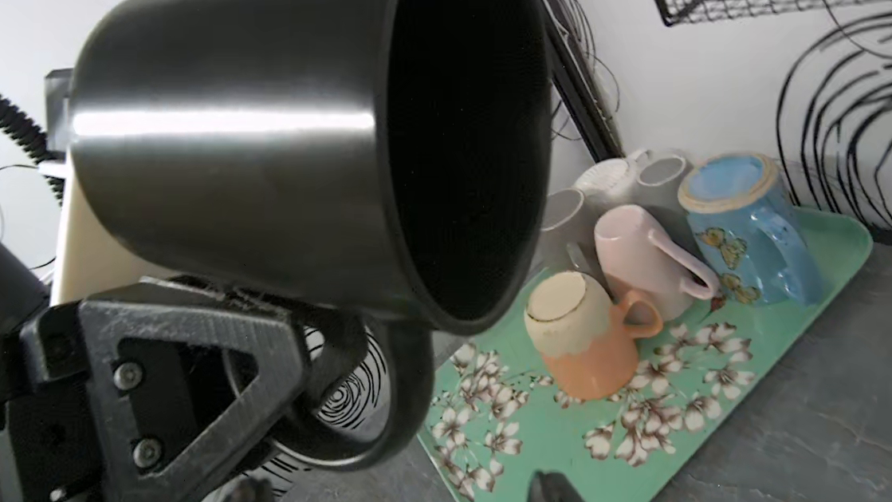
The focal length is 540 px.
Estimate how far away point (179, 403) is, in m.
0.162
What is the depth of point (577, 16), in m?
0.771
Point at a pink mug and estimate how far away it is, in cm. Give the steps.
Pixel: (646, 250)
Endpoints: (628, 288), (672, 240)
Span in the image = sqrt((672 - 628)^2 + (288 - 240)^2) = 65 px
True span ≈ 6.1 cm
Distance from the camera = focal length * true span / span in the image = 540 * 6.1 / 65 = 50.7 cm
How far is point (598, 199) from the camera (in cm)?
64.4
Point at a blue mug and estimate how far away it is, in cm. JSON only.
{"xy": [745, 231], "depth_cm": 47.2}
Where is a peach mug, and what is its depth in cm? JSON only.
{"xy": [587, 331], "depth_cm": 50.5}
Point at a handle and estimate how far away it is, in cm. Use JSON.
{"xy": [398, 407], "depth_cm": 12.2}
